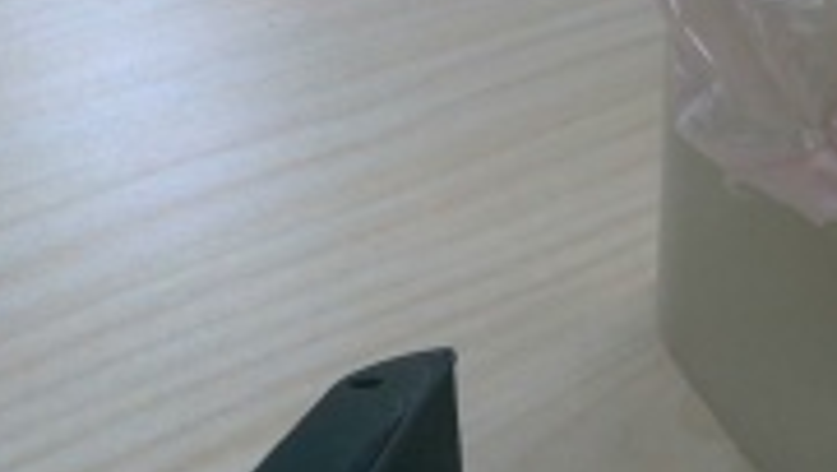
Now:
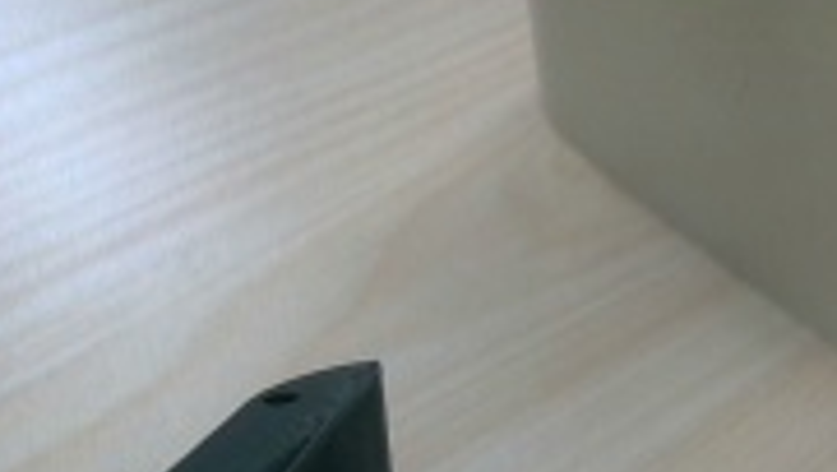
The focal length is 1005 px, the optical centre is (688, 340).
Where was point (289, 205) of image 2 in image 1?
hidden
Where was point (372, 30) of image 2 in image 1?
[489, 205]
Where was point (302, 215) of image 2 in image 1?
hidden
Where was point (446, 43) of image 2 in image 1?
[569, 232]
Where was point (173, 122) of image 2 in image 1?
[258, 308]
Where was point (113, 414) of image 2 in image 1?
out of view
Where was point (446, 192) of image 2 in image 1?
[554, 439]
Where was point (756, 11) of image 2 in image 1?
out of view
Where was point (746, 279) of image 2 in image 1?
out of view
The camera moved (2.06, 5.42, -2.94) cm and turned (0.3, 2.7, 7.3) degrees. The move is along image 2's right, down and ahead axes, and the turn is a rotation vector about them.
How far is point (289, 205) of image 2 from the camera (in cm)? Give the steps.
Same point in image 1: hidden, so can't triangulate
Depth ≈ 20.7 cm
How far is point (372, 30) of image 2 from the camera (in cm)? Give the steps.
Same point in image 1: (489, 205)
Lens distortion: small
Without the rotation = (489, 205) rotated by (-0.3, -2.7, -7.3) degrees = (424, 239)
Disparity in y = 239 − 30 = 209 px
Pixels from centre = 239 − 340 = -101 px
Depth = (focal length × move down − pixels from centre × move ahead) ÷ disparity = (1005 × 5.42 − (-101) × (-2.94)) ÷ 209 = (5447.1 − 296.94) ÷ 209 = 5150.16 ÷ 209 = 24.6 cm
